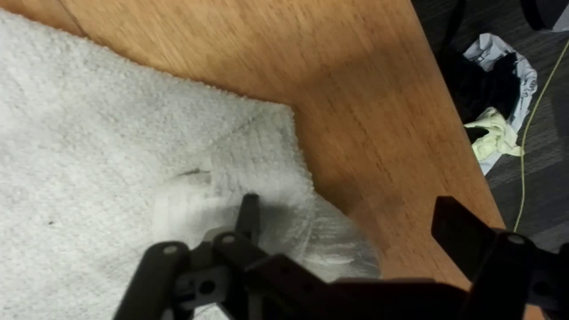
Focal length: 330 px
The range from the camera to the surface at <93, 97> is 14.5 centimetres.
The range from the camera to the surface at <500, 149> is 106.3 centimetres.
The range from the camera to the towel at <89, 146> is 15.7 centimetres.
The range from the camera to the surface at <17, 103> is 14.1 centimetres.
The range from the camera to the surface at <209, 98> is 15.3 centimetres.
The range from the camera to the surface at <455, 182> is 18.9 centimetres.
